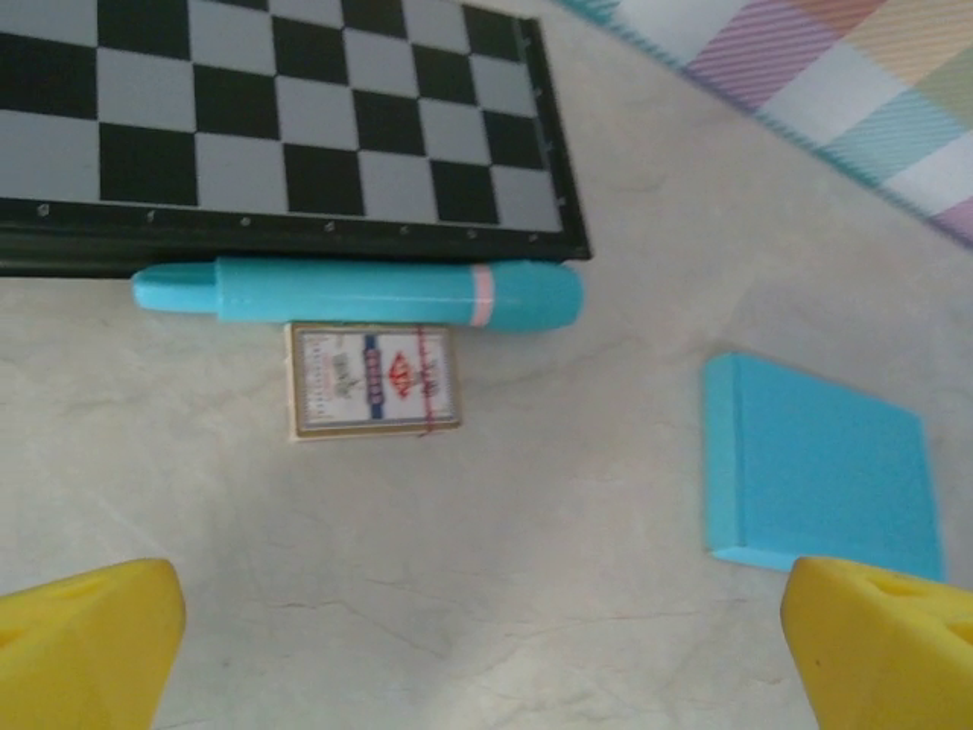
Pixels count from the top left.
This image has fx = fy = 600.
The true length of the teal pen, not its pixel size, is 9 inches.
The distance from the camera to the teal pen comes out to 12 inches.
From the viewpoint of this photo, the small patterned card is 12 inches away.
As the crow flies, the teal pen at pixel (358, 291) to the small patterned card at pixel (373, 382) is 2 inches.
